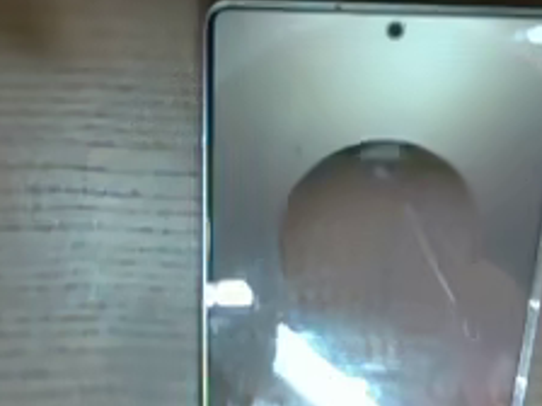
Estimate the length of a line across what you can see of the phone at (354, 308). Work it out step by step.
Physical size ~ 8.1 cm
Endpoints: (204, 304), (537, 313)
Size in the image = sqrt((537 - 204)**2 + (313 - 304)**2) = 333 px
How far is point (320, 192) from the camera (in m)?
0.171
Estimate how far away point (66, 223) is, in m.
0.177
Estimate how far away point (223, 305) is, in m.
0.178
